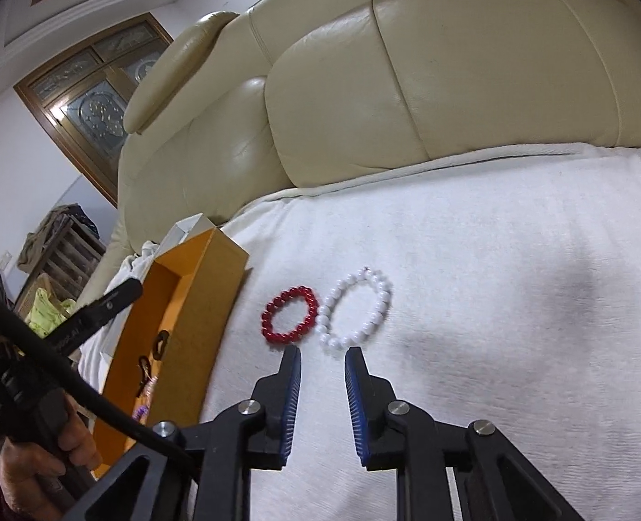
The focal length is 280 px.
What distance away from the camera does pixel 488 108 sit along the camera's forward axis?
0.237 m

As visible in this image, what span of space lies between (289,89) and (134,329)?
1.485 ft

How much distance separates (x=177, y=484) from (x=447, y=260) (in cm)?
21.7

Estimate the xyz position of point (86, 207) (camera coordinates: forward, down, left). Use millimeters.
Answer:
(2074, -584, 2326)

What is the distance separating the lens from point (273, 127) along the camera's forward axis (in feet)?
1.445

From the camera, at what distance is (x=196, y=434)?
67mm

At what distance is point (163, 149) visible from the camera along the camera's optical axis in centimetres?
65.0

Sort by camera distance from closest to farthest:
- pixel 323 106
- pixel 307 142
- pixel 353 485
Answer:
pixel 353 485 < pixel 323 106 < pixel 307 142

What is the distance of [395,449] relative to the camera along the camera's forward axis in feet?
0.205

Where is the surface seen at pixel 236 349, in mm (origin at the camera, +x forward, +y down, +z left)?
(268, 90, 85)

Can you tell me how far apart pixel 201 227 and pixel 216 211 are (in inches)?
1.99

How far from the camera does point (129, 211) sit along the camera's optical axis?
78.3 centimetres

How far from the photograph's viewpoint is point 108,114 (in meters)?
2.224

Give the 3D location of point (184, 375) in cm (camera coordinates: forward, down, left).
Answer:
(24.3, 11.4, 13.7)

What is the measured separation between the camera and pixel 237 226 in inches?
18.37

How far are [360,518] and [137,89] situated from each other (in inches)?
41.33

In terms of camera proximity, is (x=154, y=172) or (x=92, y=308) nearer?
(x=92, y=308)

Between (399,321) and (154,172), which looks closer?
(399,321)

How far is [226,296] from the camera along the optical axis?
0.311 m

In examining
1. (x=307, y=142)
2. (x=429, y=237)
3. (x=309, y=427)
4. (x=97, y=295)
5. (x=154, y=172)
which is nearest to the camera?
(x=309, y=427)

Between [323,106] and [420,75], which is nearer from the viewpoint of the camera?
[420,75]

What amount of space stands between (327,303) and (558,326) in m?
0.181

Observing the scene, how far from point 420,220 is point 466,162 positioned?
106 millimetres
